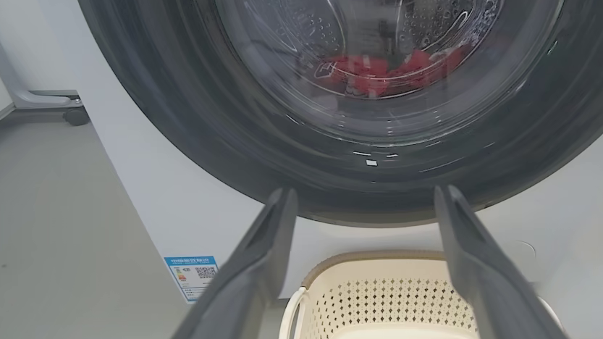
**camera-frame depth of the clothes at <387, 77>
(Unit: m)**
Roughly 0.377 metres from the viewpoint.

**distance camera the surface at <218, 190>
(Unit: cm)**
Its depth is about 39.7 centimetres.

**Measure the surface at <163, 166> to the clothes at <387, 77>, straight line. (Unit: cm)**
I get 24.9 centimetres.

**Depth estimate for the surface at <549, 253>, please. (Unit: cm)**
Somewhere near 44.3 centimetres.

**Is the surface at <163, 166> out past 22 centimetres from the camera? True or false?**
True

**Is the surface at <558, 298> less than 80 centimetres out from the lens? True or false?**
True

